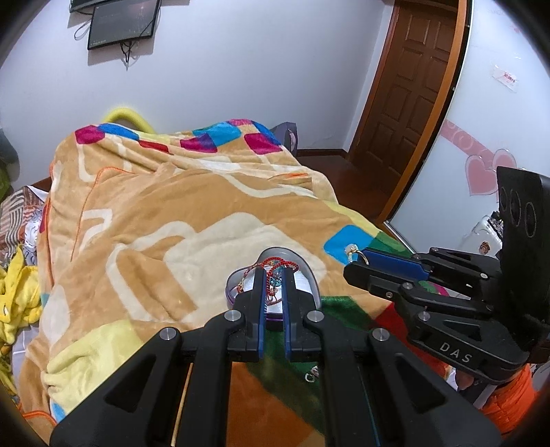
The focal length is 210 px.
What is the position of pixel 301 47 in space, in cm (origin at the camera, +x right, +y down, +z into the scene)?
(19.5, -127.6, 115.2)

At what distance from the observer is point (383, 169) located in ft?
5.819

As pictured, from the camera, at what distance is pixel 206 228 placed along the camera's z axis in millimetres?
291

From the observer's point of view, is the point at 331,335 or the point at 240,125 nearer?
the point at 331,335

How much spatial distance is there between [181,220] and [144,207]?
0.068m

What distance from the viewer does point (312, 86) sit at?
4.763ft

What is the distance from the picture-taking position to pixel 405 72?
1234mm

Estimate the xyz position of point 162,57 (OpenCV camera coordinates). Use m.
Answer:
(-0.648, -0.941, 0.803)

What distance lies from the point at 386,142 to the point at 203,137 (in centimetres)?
169.2

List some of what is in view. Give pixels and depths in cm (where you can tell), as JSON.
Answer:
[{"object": "brown door", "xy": [413, 86], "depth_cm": 123.9}, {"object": "purple heart-shaped tin", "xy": [309, 275], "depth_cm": 23.4}, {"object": "clasp", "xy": [311, 377], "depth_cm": 16.5}, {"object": "patchwork fleece blanket", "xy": [165, 213], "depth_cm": 28.1}, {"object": "pale stone", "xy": [354, 251]}]

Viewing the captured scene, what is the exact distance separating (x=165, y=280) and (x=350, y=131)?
7.444 feet

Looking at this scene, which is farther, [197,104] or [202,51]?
[197,104]

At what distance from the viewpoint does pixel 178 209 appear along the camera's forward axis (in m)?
0.291

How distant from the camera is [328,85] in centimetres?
150.1

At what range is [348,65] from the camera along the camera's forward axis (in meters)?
1.425

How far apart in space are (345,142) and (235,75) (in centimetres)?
143.5

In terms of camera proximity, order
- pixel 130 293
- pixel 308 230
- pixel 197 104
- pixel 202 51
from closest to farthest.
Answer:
pixel 130 293 → pixel 308 230 → pixel 202 51 → pixel 197 104

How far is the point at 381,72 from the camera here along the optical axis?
144.0cm
